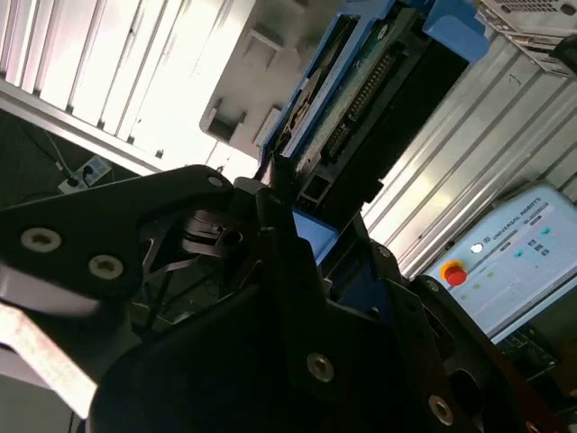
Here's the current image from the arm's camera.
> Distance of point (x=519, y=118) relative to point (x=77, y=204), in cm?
Around 53.8cm.
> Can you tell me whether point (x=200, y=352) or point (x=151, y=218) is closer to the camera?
Point (x=200, y=352).
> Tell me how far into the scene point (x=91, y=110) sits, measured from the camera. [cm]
Around 45.0cm.
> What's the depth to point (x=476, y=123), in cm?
Around 46.6cm.
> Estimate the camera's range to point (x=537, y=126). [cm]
Around 47.0cm.
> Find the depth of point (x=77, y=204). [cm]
Around 7.7cm.
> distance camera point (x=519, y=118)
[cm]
Around 46.5cm.
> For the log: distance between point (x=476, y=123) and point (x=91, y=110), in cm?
Around 49.7cm.
